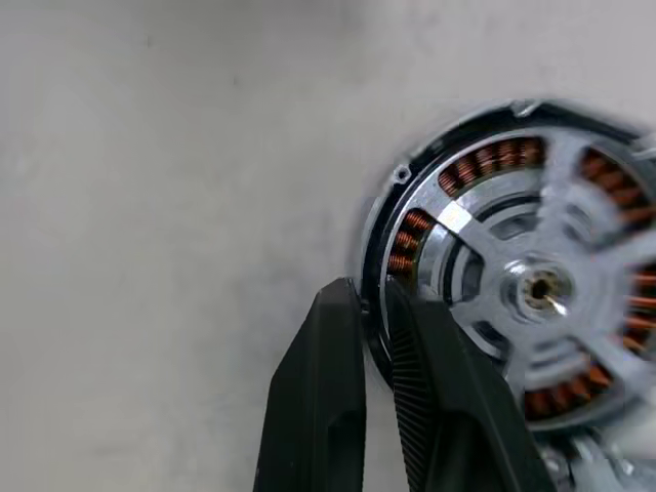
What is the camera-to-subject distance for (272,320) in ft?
0.398

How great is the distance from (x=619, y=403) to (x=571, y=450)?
0.060 feet

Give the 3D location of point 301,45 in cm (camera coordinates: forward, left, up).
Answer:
(11.4, 0.6, 5.6)

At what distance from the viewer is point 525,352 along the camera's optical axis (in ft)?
0.348

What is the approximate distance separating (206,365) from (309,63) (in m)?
0.092

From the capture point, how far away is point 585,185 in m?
0.106

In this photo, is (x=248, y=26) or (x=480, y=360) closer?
(x=480, y=360)

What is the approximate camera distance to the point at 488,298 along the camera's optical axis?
0.105 metres

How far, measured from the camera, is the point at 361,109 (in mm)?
120

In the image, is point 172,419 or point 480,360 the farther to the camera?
point 172,419

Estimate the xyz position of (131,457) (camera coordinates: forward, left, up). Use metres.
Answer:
(0.117, 0.056, -0.062)

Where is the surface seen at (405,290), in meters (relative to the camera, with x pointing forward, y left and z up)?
(0.090, -0.018, -0.010)

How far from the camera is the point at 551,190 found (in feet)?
0.346

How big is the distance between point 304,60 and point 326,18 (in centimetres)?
1.4

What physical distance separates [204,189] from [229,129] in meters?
0.018

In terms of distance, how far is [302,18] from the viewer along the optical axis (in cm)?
11.3

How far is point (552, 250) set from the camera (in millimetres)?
105

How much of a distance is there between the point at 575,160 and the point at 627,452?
8.2 cm

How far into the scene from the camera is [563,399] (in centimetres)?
10.8

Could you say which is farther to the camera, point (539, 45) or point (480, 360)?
point (539, 45)

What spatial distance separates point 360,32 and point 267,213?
0.059m
